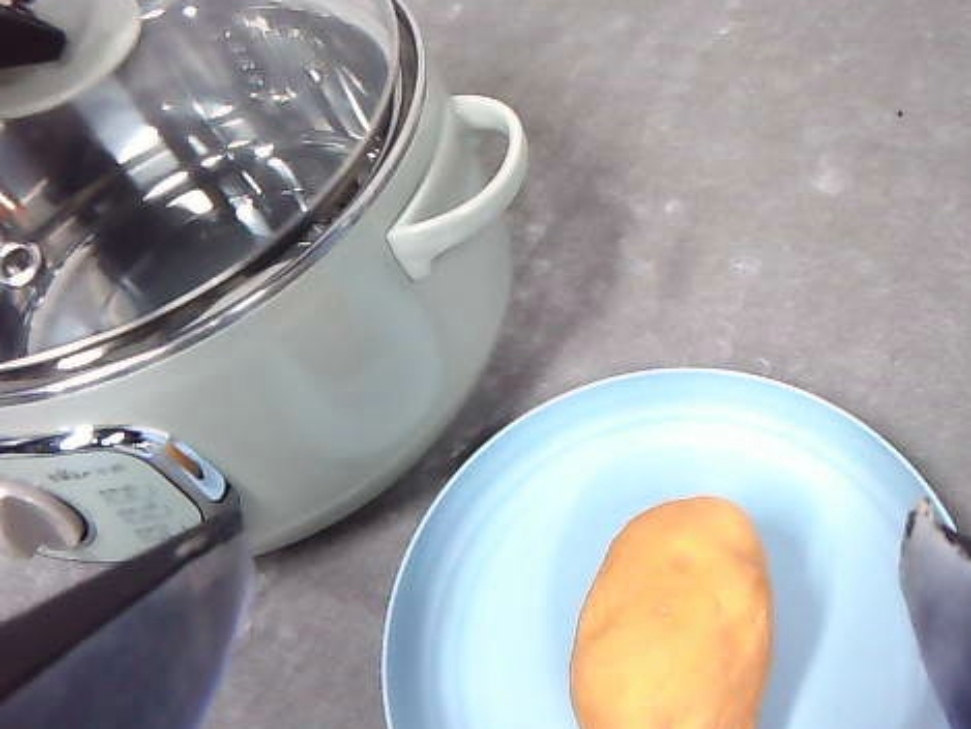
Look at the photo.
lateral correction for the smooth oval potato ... right
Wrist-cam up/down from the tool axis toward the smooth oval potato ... down
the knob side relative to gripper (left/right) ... left
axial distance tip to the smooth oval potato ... 113 mm
